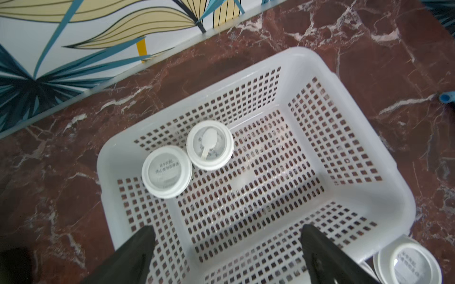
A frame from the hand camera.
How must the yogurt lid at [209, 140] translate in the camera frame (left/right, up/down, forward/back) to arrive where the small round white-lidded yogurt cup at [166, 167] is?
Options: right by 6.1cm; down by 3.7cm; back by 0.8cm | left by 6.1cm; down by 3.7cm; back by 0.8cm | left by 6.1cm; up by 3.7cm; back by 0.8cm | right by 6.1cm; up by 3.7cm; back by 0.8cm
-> left by 6.1cm; down by 3.7cm; back by 0.8cm
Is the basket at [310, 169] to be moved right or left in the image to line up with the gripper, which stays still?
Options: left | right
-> left
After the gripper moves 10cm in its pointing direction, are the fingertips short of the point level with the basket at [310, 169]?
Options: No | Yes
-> Yes
